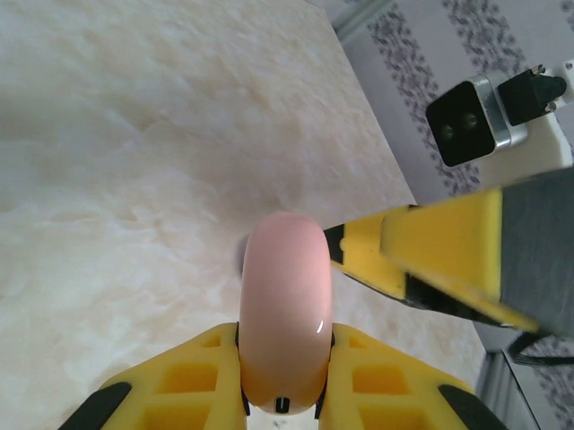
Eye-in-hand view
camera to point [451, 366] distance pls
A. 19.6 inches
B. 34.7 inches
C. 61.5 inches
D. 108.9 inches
A
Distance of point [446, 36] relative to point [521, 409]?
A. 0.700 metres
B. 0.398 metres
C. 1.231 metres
A
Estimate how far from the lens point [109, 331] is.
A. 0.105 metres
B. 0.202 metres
B
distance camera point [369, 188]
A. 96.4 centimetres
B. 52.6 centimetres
B
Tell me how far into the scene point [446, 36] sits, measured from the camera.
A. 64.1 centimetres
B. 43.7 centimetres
A
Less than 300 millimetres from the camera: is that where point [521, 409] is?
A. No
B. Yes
A
